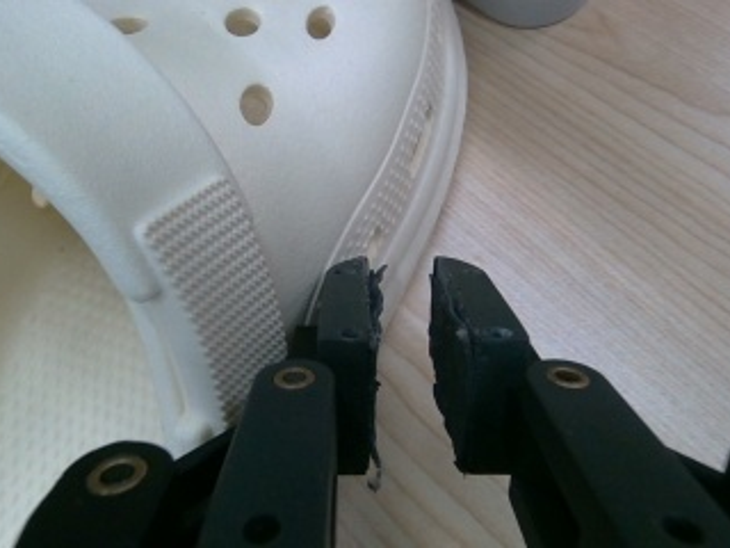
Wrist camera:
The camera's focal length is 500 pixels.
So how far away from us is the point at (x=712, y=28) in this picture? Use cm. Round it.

About 16cm.

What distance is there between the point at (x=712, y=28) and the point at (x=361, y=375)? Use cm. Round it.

About 17cm apart.

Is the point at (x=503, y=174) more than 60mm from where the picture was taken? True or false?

True.

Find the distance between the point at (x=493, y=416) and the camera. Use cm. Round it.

Maybe 8cm.

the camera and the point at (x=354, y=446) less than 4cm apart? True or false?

False.

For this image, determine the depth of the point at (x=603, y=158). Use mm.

The depth is 152mm.

